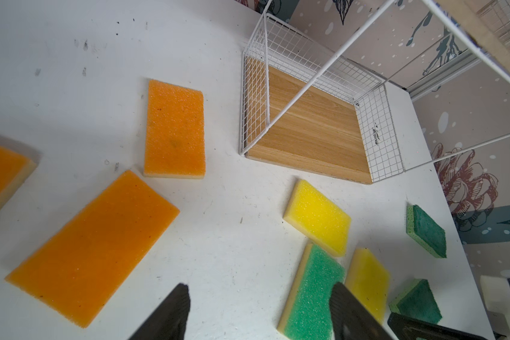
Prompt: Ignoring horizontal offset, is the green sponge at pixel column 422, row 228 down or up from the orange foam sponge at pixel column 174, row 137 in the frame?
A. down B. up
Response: A

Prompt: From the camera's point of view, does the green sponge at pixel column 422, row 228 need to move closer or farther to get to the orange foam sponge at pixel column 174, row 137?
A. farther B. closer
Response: B

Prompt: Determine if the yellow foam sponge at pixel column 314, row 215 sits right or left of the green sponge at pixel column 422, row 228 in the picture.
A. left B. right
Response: A

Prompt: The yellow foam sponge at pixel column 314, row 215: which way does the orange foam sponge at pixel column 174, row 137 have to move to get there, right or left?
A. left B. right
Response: B

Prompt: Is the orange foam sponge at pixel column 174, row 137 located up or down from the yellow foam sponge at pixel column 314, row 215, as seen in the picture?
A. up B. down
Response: A

